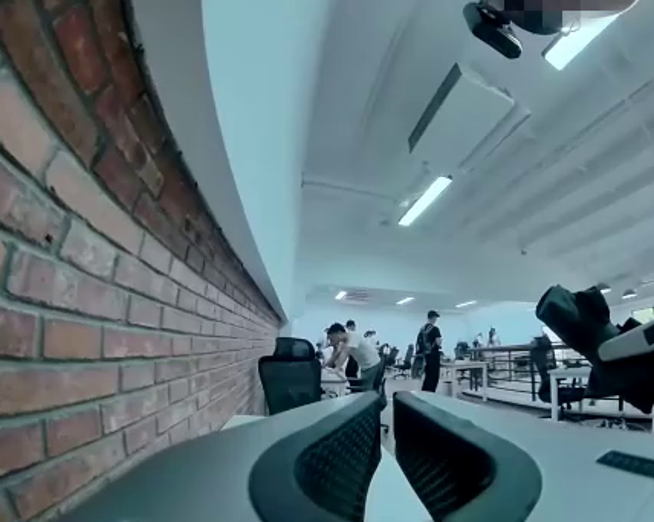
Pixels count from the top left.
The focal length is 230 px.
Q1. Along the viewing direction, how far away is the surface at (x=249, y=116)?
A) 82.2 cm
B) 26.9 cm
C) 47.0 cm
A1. C) 47.0 cm

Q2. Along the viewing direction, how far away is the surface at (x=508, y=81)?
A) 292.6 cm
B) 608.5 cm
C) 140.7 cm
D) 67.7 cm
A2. C) 140.7 cm

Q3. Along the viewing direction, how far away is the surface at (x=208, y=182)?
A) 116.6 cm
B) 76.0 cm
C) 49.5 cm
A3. C) 49.5 cm

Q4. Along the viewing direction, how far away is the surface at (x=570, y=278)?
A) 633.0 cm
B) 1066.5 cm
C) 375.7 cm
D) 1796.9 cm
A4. C) 375.7 cm

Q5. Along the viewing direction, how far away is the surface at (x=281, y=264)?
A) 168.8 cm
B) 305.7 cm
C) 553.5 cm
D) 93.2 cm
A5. A) 168.8 cm

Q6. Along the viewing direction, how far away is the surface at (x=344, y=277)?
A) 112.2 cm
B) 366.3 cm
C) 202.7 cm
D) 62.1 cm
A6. B) 366.3 cm

